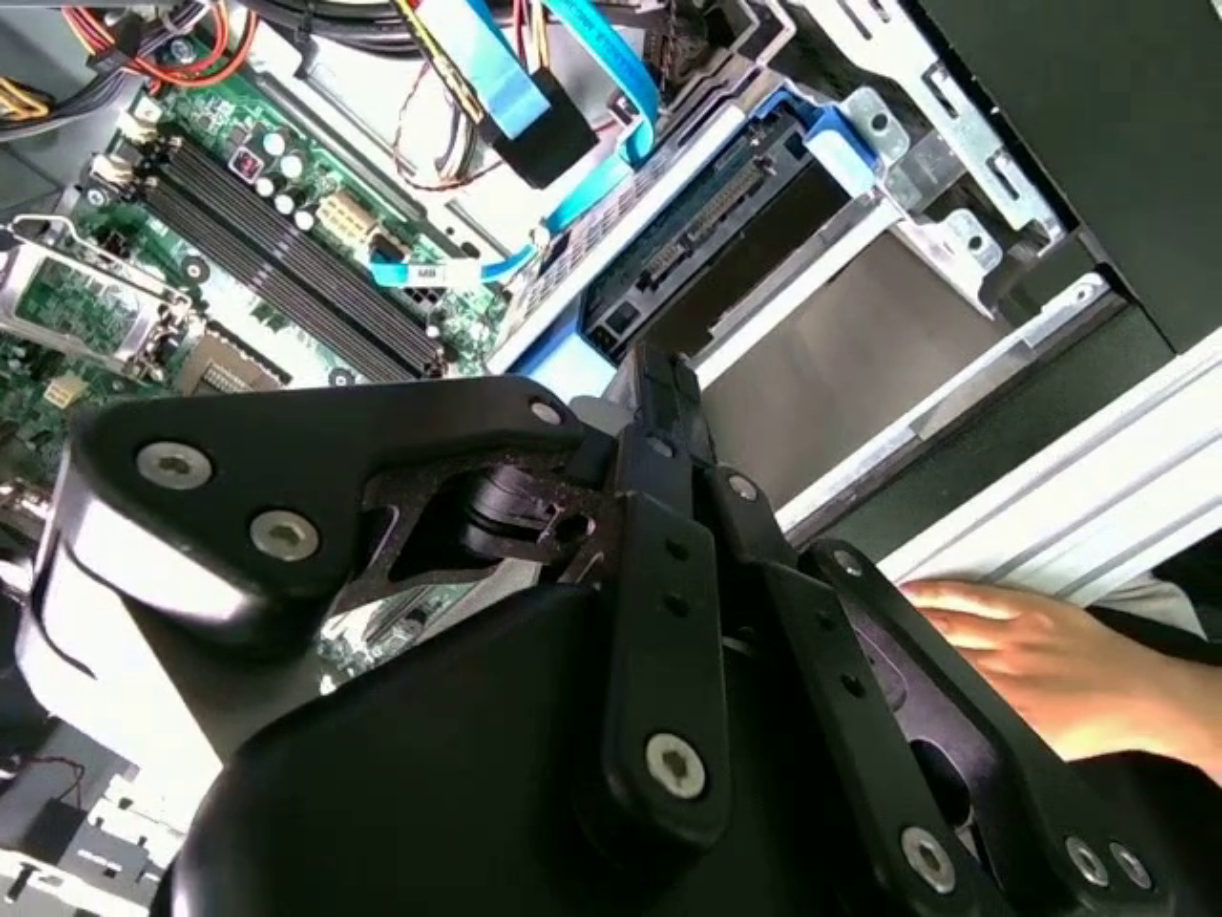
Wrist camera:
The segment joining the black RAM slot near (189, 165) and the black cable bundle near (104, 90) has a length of 3.6cm.
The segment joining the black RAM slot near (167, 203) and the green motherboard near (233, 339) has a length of 6.2cm.
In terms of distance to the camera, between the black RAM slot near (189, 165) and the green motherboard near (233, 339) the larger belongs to the green motherboard.
